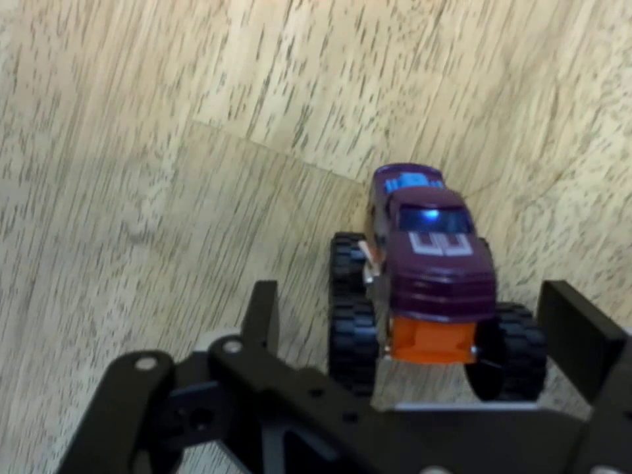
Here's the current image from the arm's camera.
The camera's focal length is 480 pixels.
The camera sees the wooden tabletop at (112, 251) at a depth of 6.9 inches.
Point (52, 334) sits 7.2 inches from the camera.
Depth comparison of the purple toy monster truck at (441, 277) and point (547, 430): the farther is the purple toy monster truck at (441, 277).
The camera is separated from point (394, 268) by 4.8 inches.
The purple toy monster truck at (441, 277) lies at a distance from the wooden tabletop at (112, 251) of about 4.7 inches.
